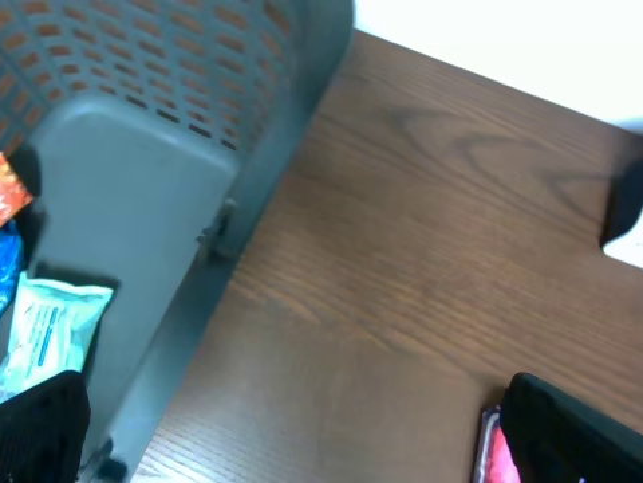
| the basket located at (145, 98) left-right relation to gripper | Left. |
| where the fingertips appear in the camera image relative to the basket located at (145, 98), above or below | Below. |
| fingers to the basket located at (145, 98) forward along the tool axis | 14.3 inches. |
